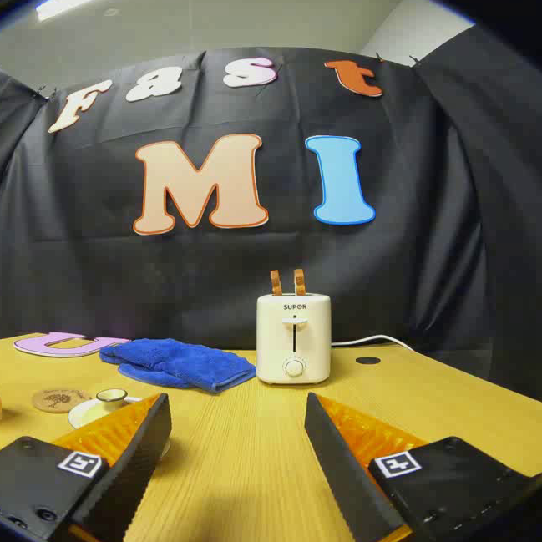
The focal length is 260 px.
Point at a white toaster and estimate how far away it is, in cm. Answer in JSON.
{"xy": [292, 315], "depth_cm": 41.4}
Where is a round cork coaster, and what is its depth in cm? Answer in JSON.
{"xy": [54, 400], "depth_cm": 28.1}
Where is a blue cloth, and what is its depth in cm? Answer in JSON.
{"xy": [165, 362], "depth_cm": 48.5}
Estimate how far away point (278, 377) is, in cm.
41.9
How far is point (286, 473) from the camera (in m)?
0.182
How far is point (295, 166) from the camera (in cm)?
67.4
